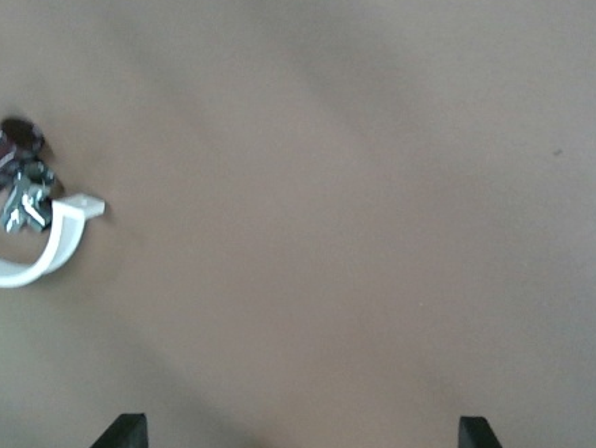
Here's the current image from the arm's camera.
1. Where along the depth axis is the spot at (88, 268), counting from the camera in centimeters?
41.7 centimeters.
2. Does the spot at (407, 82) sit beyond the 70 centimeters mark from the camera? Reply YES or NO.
NO.
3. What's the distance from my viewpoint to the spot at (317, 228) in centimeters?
34.0 centimeters.
